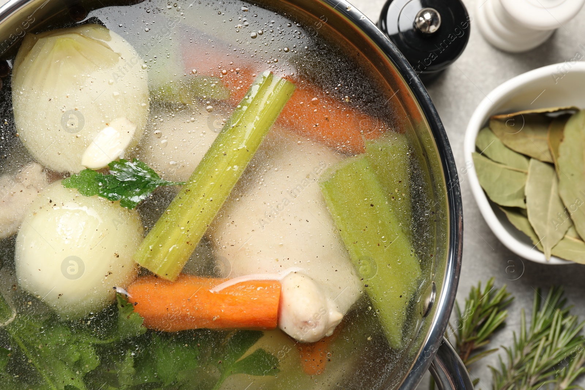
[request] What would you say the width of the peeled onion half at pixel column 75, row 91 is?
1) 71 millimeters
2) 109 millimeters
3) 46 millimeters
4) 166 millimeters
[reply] 1) 71 millimeters
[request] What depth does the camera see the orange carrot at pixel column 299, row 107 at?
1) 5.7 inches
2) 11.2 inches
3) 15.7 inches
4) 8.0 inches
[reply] 2) 11.2 inches
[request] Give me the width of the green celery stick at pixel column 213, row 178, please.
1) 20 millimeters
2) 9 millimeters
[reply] 1) 20 millimeters
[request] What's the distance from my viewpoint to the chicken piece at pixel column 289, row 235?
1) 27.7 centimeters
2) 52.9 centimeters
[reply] 1) 27.7 centimeters
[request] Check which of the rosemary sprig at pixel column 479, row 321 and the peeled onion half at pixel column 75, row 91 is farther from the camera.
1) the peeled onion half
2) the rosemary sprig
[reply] 2) the rosemary sprig
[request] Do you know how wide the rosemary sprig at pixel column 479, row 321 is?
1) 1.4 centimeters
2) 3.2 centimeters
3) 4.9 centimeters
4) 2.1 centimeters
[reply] 2) 3.2 centimeters
